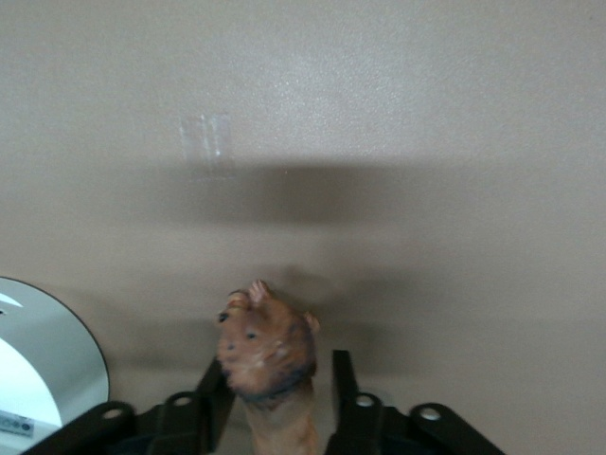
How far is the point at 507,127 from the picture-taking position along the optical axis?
16.3 cm

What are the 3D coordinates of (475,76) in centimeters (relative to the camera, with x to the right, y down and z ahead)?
(7.4, -6.8, 15.8)

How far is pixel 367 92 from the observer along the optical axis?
16.2 centimetres

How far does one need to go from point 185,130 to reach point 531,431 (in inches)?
9.45

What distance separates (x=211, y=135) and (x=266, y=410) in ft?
0.39

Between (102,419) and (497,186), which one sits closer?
(102,419)

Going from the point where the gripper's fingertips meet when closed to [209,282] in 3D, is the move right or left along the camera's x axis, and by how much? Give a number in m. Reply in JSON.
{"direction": "left", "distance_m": 0.039}

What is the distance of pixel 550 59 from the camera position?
156 mm

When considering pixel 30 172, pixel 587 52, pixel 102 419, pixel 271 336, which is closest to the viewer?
pixel 102 419

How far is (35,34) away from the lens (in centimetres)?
16.2

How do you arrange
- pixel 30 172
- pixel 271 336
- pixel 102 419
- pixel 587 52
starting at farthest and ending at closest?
pixel 30 172, pixel 587 52, pixel 271 336, pixel 102 419

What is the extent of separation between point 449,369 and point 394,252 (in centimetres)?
7.2

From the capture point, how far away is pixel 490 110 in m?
0.16

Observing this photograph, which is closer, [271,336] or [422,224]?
[271,336]

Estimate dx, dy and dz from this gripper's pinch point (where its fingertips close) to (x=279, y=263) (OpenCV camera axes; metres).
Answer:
(-0.003, -0.046, 0.019)

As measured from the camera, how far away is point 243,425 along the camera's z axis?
8.13 inches

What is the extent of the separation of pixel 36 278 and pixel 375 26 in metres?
0.21

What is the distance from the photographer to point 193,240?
0.18m

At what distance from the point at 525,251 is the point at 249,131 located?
0.470ft

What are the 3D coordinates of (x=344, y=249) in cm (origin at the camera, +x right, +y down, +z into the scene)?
(1.9, 0.9, 18.0)

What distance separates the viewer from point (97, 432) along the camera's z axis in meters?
0.10

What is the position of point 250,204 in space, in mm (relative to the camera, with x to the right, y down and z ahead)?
(-27, -13, 176)

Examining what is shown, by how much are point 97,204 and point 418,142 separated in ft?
0.51

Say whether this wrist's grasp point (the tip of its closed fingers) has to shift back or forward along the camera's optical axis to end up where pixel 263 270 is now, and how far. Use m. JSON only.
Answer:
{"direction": "forward", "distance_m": 0.020}

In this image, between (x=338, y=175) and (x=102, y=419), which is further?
(x=338, y=175)

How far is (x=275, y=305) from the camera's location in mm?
138

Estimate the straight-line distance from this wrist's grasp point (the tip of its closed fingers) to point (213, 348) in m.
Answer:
0.05
